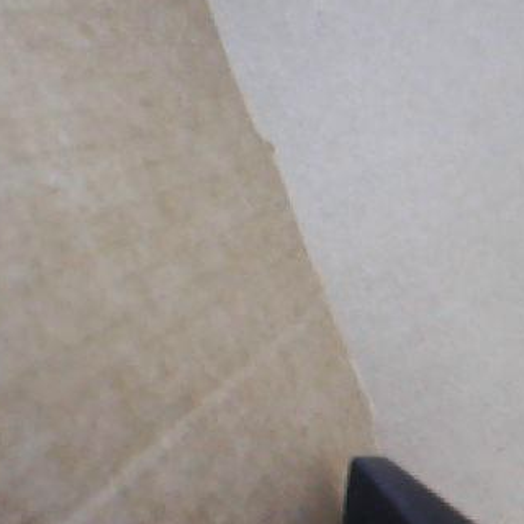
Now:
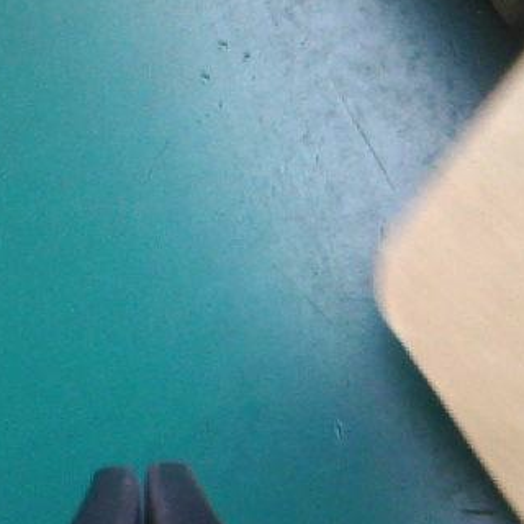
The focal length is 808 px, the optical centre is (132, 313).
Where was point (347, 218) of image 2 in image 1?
out of view
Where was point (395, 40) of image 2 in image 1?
out of view
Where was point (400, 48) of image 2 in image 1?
out of view
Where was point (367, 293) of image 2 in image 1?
out of view
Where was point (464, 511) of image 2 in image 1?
out of view
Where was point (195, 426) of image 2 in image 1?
out of view
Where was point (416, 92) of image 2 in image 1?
out of view
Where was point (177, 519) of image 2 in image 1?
on the gripper
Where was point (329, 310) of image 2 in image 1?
out of view
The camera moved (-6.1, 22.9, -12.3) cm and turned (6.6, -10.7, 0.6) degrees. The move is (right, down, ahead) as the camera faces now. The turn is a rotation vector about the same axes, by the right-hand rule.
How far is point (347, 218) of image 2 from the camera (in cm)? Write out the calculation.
Same point in image 1: out of view, so can't triangulate
Estimated depth ≈ 29.2 cm
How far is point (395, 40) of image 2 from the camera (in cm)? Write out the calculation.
Same point in image 1: out of view, so can't triangulate
Estimated depth ≈ 29.1 cm
